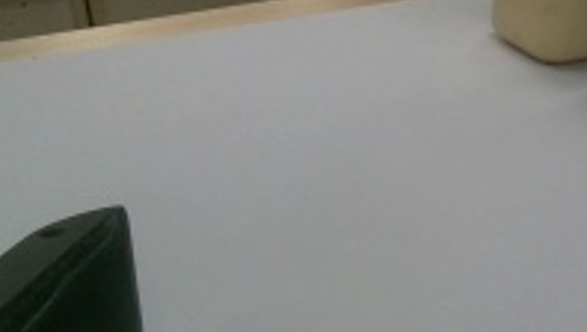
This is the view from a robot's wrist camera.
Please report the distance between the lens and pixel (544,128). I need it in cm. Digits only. 36.6
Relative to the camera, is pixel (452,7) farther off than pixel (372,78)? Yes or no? Yes
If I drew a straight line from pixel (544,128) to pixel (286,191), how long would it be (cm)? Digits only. 16.3
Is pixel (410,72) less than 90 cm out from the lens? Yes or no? Yes
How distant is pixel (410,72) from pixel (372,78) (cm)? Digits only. 2.8
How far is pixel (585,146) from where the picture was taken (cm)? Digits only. 35.1
